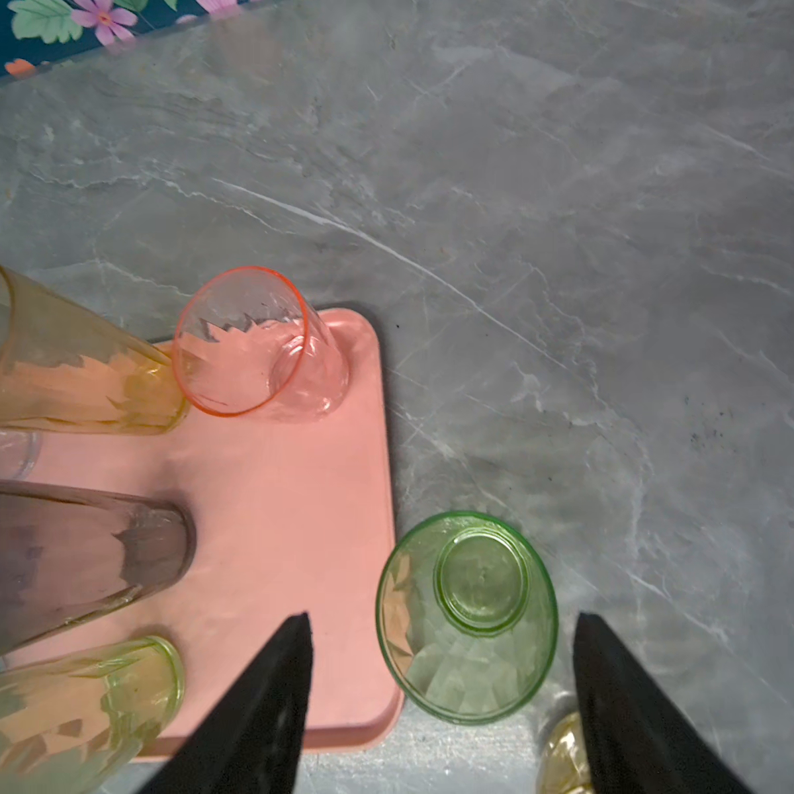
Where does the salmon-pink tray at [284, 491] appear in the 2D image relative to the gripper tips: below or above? In the 2D image, the salmon-pink tray at [284, 491] is above the gripper tips.
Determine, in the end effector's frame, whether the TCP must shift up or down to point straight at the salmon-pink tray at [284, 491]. It's down in the gripper's frame.
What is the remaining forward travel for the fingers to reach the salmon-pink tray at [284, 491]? That'd be 19.7 centimeters.
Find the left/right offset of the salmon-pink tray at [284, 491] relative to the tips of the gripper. That's 10.9 centimeters left.
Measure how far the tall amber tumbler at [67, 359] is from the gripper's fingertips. Close to 26.1 centimeters.
